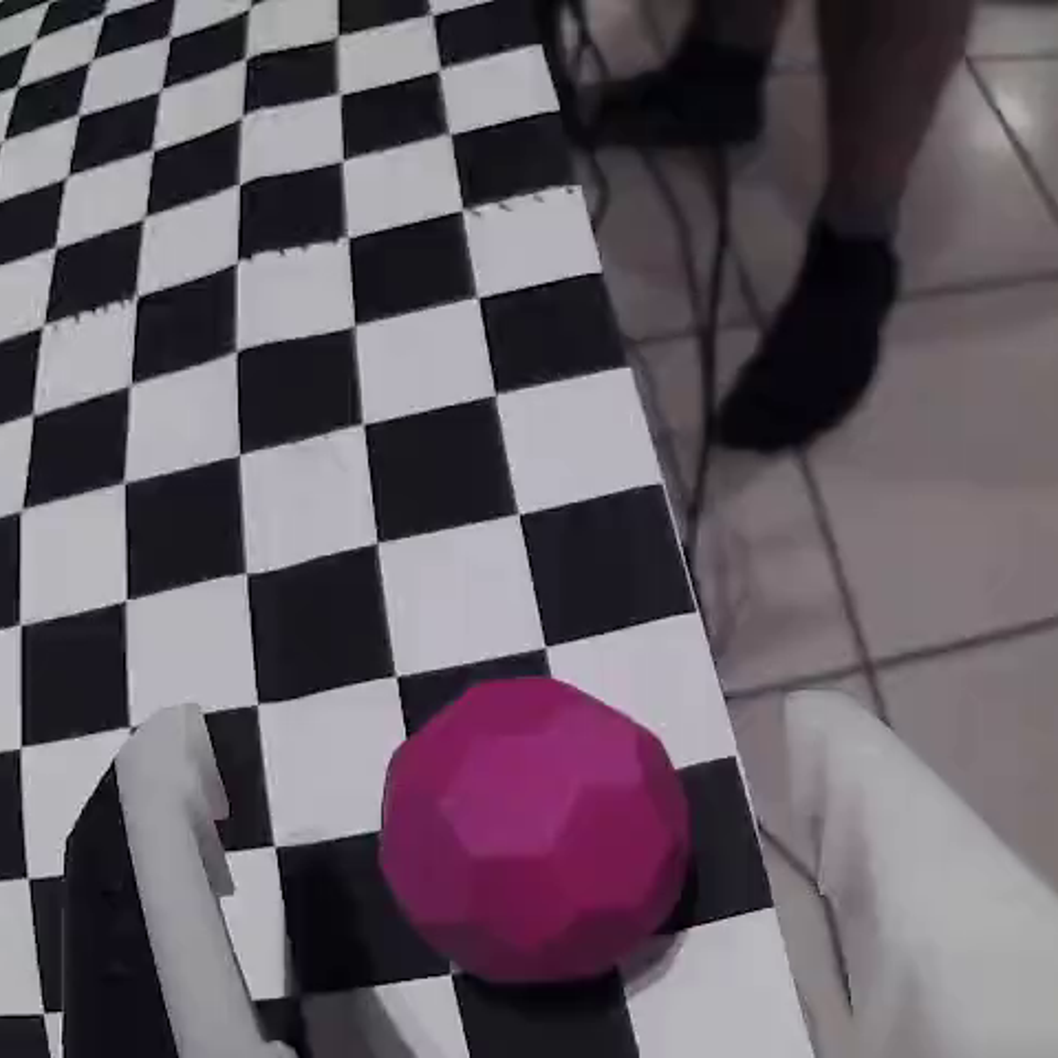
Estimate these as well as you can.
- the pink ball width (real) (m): 0.03
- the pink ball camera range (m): 0.11
